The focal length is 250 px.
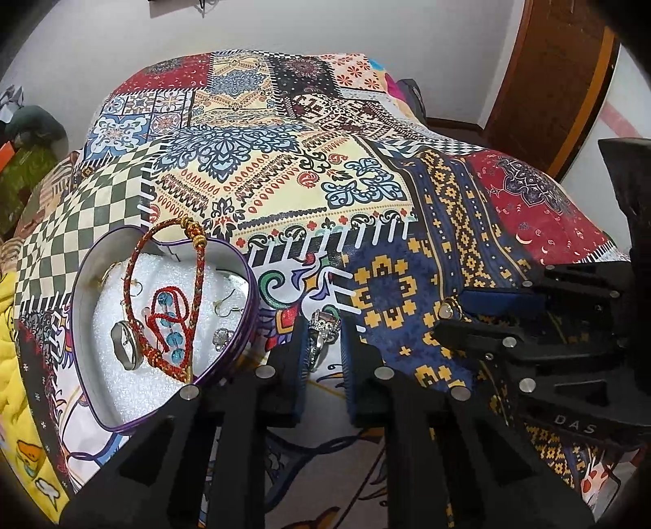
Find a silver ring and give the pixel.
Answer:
[321, 346]

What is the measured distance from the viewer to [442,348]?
0.413 ft

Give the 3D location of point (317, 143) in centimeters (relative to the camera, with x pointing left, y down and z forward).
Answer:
(0.8, -9.1, 17.5)

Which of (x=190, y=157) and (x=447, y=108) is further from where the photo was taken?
(x=447, y=108)

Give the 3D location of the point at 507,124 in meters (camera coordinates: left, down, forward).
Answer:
(-1.377, -1.052, 1.314)

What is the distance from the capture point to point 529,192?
16.9cm

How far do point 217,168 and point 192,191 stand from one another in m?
0.023

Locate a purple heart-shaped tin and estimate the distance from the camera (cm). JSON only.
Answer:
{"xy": [243, 325], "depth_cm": 9.0}

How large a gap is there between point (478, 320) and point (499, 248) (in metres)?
0.067

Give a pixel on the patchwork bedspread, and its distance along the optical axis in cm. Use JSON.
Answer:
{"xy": [284, 183], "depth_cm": 14.3}

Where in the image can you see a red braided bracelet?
(138, 260)

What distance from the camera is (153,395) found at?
0.229ft

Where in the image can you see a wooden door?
(561, 81)

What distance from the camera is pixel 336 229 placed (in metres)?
0.134

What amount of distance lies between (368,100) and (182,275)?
1.782ft

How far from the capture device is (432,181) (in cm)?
16.7

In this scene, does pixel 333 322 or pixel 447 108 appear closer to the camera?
pixel 333 322

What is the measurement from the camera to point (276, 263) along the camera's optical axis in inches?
5.11

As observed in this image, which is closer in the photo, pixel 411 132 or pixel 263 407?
pixel 263 407

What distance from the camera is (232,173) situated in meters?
0.144

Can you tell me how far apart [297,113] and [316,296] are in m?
0.400

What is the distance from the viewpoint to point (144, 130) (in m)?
0.313
